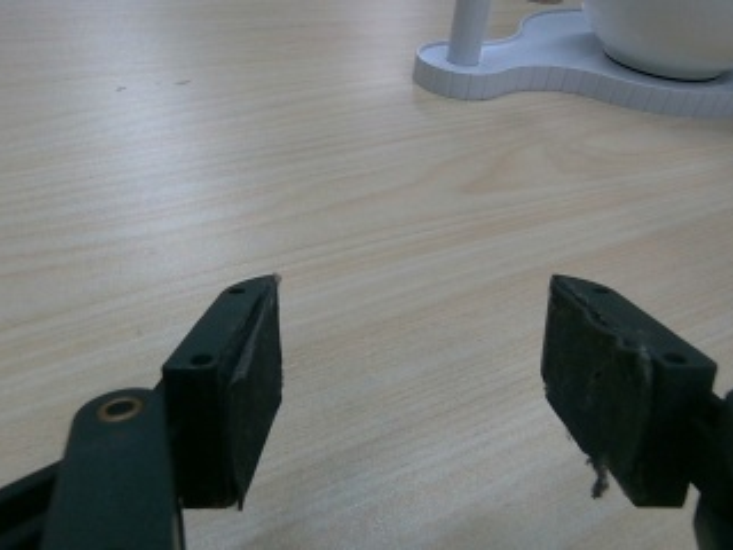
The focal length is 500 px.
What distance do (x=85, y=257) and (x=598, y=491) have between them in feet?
0.567

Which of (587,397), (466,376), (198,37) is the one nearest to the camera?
(587,397)

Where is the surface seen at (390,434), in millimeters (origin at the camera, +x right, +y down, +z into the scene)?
(6, 42, 131)

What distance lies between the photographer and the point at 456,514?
11.8cm

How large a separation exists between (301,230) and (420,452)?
9.7 cm

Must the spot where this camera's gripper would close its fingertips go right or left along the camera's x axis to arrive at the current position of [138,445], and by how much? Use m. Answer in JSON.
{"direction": "left", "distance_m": 0.038}

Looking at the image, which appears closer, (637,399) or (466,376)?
(637,399)

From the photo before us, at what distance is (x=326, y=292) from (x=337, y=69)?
198 millimetres

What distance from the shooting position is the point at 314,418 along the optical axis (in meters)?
0.133

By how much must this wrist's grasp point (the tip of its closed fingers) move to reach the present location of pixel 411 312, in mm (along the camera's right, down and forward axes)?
(4, 5, 51)

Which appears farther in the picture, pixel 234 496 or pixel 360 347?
pixel 360 347

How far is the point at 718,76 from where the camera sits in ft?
1.004

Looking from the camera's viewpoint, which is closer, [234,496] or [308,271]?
[234,496]

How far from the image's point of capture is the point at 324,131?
251mm

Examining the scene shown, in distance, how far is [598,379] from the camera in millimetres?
81

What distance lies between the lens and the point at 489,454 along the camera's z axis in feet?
0.424

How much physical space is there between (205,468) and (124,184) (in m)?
0.168

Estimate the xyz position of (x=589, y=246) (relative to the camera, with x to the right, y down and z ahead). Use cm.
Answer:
(9.0, -1.1, 19.7)

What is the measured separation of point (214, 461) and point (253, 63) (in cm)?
29.4

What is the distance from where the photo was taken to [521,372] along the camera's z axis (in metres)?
0.149

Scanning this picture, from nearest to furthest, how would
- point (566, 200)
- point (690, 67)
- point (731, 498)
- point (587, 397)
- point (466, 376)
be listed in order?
1. point (731, 498)
2. point (587, 397)
3. point (466, 376)
4. point (566, 200)
5. point (690, 67)

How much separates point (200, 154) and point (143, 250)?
6.8 centimetres

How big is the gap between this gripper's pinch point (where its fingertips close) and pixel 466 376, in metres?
0.044

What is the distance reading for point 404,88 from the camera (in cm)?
29.9

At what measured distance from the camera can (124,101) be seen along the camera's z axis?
0.851ft

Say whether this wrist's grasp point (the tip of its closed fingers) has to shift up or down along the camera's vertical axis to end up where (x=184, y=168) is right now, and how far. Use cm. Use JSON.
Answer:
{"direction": "up", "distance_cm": 5.4}

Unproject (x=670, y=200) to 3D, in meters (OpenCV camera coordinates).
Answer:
(0.141, -0.035, 0.228)
